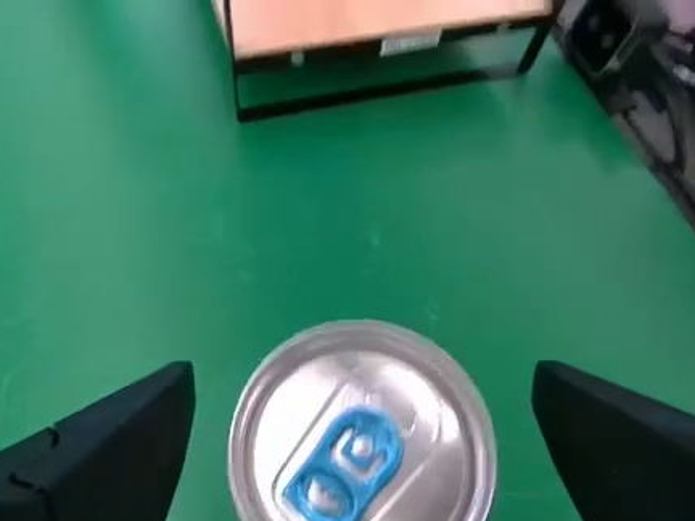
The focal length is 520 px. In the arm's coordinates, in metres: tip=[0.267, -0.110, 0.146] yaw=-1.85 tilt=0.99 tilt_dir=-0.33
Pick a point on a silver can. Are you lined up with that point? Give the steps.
Silver can: pixel (364, 452)
Spot straight below the gripper: (356, 413)
Error right in the image ≈ 0.002 m
Error up in the image ≈ -0.008 m
Image right, in the arm's axes = (cos(yaw), sin(yaw)) = (cos(-1.85), sin(-1.85)) = (-0.276, -0.961)
Image up, in the arm's axes = (-sin(yaw), cos(yaw)) = (0.961, -0.276)
Move = error right · image right + error up · image up = 0.002 · (-0.276, -0.961) + (-0.008) · (0.961, -0.276) = (-0.008, 0.000) m
Goal = tip + move = (0.267, -0.110) + (-0.008, 0.000) = (0.259, -0.110) m
Length of the move = √((-0.008)² + 0.000²) = 0.008 m
Lined up (within 0.02 m)? 0.008 < 0.02, so yes
